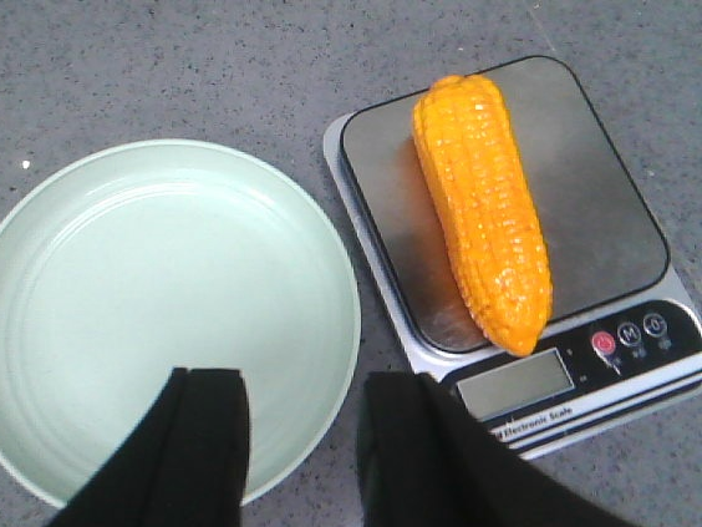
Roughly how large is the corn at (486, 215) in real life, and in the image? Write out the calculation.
Physical size ~ 13.3 cm
Opposite edges: (447, 78), (525, 353)
Apparent size = sqrt((525 - 447)**2 + (353 - 78)**2) = 286 px
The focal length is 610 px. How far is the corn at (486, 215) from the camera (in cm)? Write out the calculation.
Depth = focal length * physical size / apparent size = 610 * 13.3 / 286 = 28.4 cm
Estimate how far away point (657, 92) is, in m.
0.38
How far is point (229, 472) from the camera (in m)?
0.09
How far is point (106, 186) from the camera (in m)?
0.33
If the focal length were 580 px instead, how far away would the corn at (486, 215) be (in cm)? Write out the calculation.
Depth = focal length * physical size / apparent size = 580 * 13.3 / 286 = 27.0 cm
